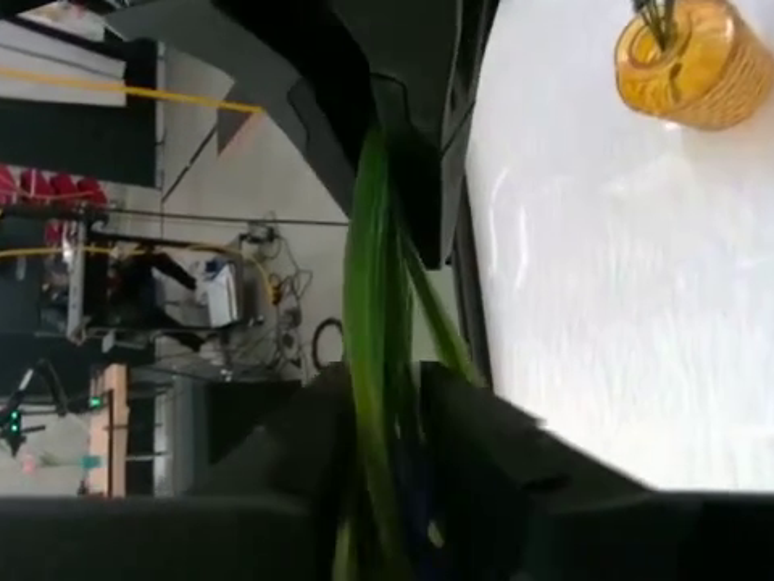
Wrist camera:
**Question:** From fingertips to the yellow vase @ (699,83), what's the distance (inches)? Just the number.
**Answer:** 12.5

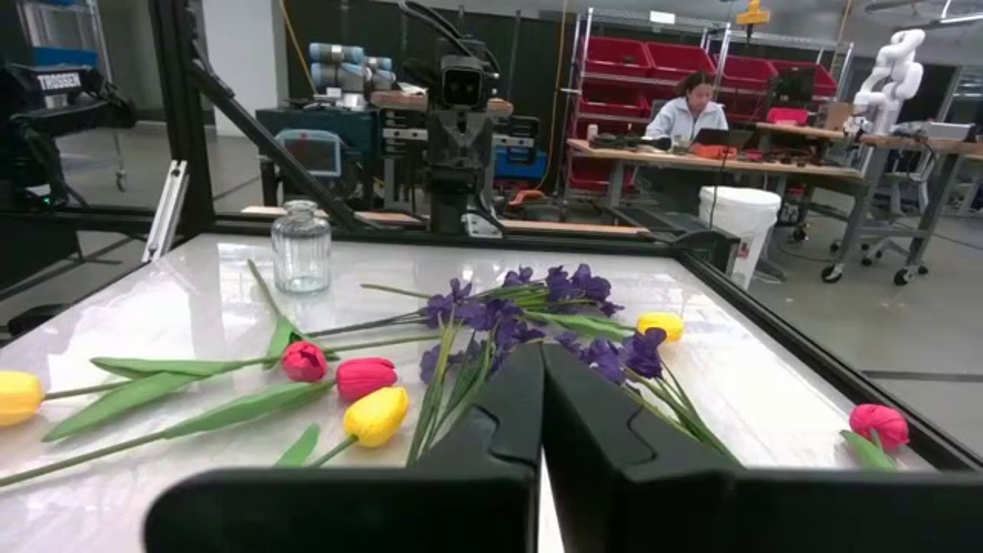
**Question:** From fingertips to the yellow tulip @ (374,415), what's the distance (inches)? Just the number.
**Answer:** 9.6

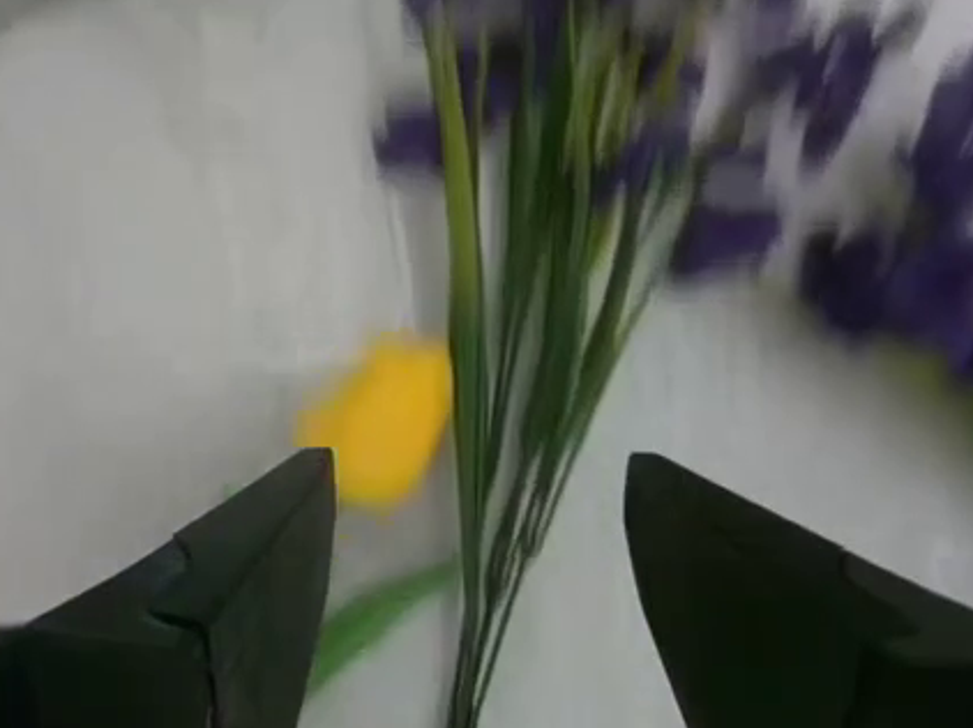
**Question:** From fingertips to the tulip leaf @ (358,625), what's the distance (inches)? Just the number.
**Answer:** 4.3

